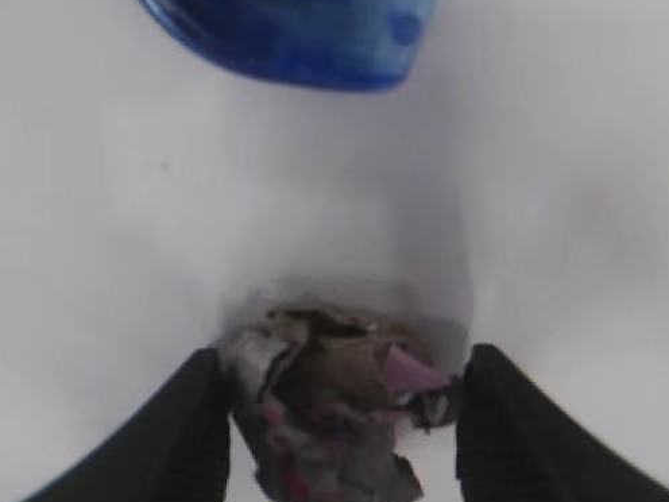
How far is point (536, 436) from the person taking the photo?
8.6 cm

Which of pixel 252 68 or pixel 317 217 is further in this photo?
pixel 317 217

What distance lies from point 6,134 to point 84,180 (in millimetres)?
13

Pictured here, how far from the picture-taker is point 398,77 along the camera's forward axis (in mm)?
88

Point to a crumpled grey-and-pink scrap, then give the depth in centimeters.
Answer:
[343,450], 10.3 centimeters

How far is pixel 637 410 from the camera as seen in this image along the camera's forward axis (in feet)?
0.443

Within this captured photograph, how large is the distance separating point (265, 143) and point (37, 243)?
43mm

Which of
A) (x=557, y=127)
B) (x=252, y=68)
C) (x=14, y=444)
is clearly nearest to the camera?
(x=252, y=68)

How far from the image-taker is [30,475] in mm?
138

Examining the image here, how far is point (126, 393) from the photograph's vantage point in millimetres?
129

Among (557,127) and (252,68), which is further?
(557,127)

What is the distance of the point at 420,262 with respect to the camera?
0.117m

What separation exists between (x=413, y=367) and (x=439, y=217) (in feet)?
0.085

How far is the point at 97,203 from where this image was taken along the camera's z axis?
0.361 ft

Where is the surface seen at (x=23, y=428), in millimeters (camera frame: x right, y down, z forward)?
(-60, 34, 132)

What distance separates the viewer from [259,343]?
10.8 cm

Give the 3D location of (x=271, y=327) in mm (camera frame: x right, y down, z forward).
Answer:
(-11, 13, 113)
